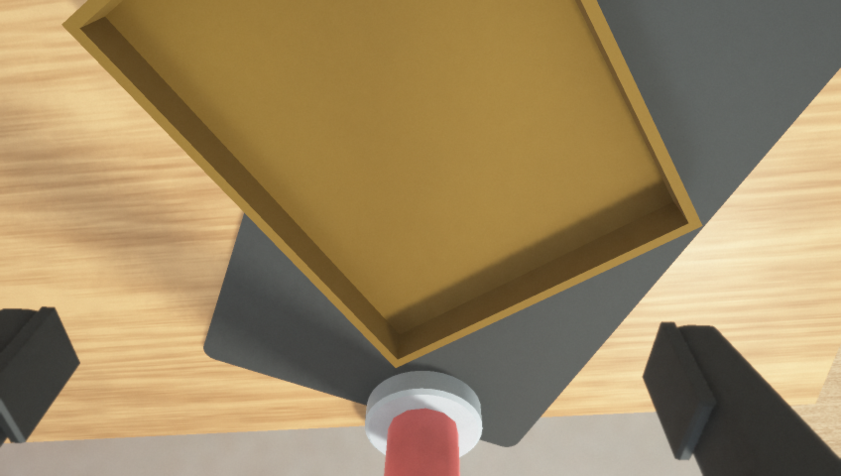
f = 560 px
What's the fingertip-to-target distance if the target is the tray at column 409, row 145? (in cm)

23.6cm.

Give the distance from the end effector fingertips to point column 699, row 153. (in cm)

29.0cm.

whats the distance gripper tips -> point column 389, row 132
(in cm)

23.4cm.

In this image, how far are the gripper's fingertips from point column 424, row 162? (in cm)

23.9cm.

